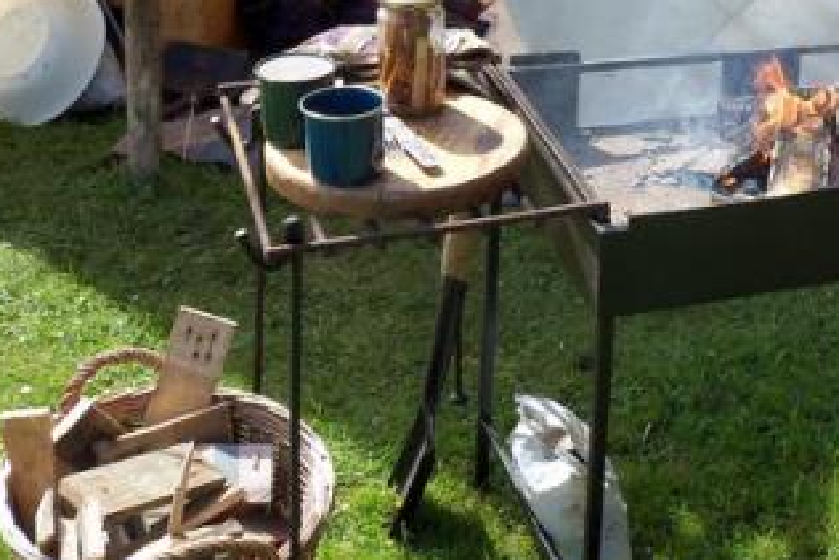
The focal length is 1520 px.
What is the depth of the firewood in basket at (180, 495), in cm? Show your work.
Edge pixels: (190, 442), (172, 537)
Real size ≈ 16.2 cm
Size in pixels = sqrt((190 - 172)^2 + (537 - 442)^2) = 97 px
Distance = focal length * real size / size in pixels = 1520 * 16.2 / 97 = 253.9 cm
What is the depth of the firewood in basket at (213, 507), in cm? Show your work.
Edge pixels: (184, 533), (244, 489)
Real size ≈ 12.7 cm
Size in pixels = sqrt((244 - 184)^2 + (533 - 489)^2) = 74 px
Distance = focal length * real size / size in pixels = 1520 * 12.7 / 74 = 260.9 cm
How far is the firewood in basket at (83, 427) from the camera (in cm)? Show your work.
Edge pixels: (106, 409), (61, 458)
Real size ≈ 11.9 cm
Size in pixels = sqrt((106 - 61)^2 + (458 - 409)^2) = 67 px
Distance = focal length * real size / size in pixels = 1520 * 11.9 / 67 = 270.0 cm
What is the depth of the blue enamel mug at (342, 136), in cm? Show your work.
Edge pixels: (343, 84), (342, 188)
Real size ≈ 15.7 cm
Size in pixels = sqrt((343 - 342)^2 + (188 - 84)^2) = 104 px
Distance = focal length * real size / size in pixels = 1520 * 15.7 / 104 = 229.5 cm
